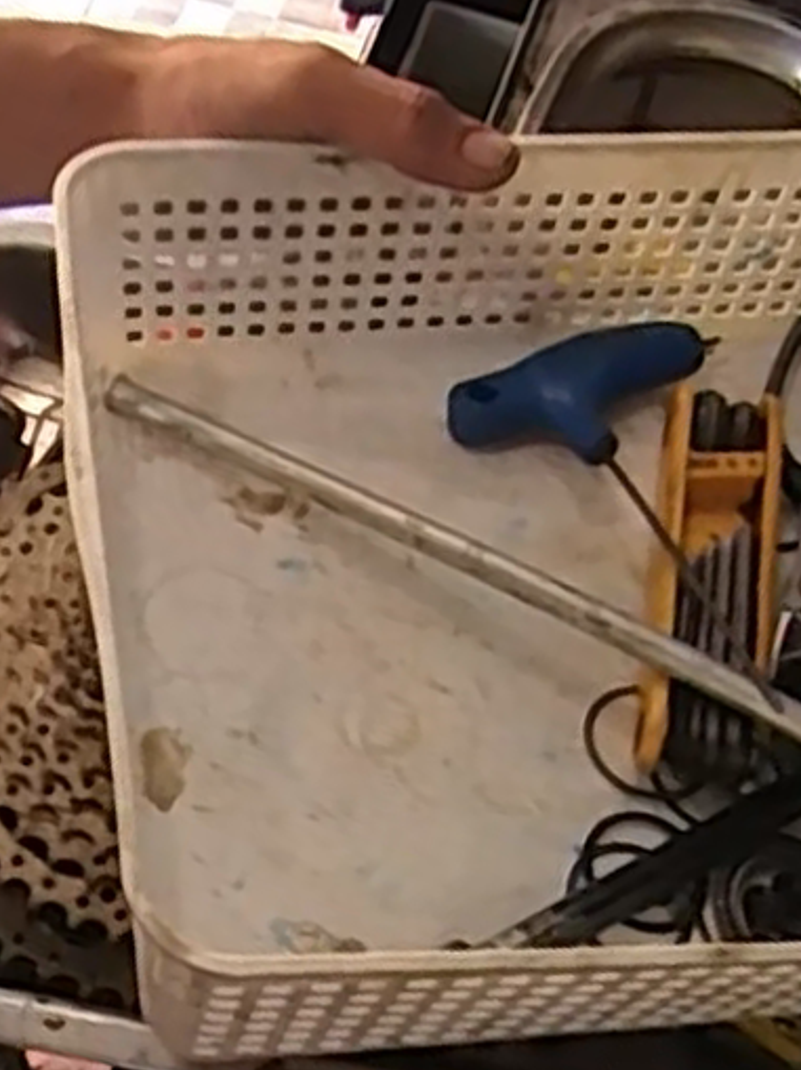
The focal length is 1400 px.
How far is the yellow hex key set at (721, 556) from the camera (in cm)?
40.7
